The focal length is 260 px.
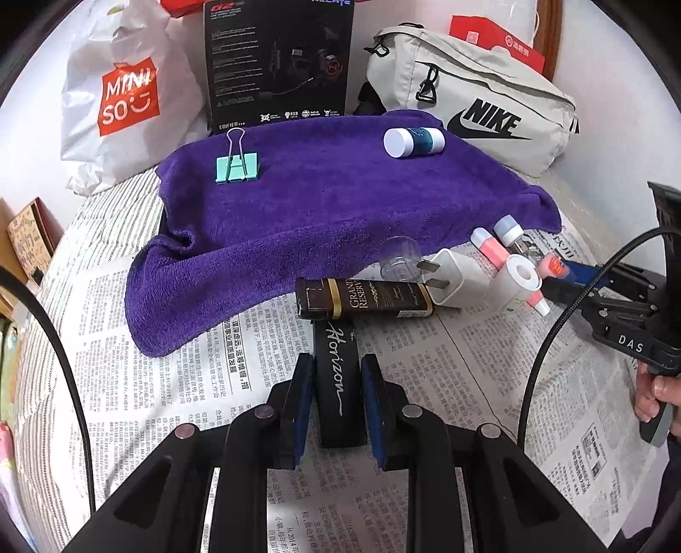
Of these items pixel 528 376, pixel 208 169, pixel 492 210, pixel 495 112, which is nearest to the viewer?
pixel 528 376

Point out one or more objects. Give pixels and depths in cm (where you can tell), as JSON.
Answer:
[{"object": "black headset box", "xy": [278, 64]}, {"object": "white Miniso bag", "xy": [123, 93]}, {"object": "mint binder clip", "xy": [237, 166], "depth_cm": 21.4}, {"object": "newspaper", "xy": [212, 383], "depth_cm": 11.8}, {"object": "beige Nike pouch", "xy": [468, 102], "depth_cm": 26.5}, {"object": "white-and-teal bottle", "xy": [412, 141], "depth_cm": 24.6}]

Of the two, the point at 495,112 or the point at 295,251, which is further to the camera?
the point at 495,112

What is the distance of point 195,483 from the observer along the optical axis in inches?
1.98

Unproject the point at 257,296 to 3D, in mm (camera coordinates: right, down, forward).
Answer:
(-44, 0, 142)

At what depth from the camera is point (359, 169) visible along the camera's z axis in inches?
9.48

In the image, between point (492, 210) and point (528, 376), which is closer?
point (528, 376)

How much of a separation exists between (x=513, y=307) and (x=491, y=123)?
1.032ft

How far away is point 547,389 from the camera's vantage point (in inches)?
4.47

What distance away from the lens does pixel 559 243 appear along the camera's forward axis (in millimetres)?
209

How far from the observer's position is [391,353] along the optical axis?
133 mm

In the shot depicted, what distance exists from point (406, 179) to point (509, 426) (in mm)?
229

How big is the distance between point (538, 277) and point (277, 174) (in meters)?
0.24

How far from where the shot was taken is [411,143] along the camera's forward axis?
0.25 m

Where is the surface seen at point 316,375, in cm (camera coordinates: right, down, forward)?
(-0.9, 3.6, 11.3)

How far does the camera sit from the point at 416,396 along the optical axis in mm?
118

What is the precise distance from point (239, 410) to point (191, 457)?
0.187ft

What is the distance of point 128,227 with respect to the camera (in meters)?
0.19
